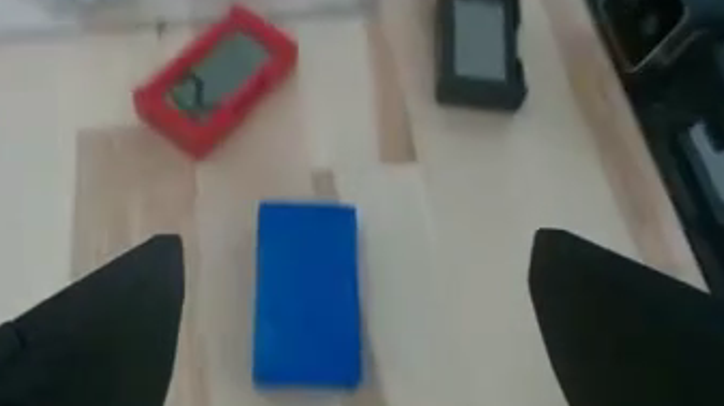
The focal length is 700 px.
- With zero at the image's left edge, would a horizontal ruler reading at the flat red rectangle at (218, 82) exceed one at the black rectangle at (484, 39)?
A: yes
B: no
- B
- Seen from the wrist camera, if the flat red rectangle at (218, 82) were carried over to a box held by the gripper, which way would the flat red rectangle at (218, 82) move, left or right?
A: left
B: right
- B
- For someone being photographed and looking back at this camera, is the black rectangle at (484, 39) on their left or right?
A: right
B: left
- B
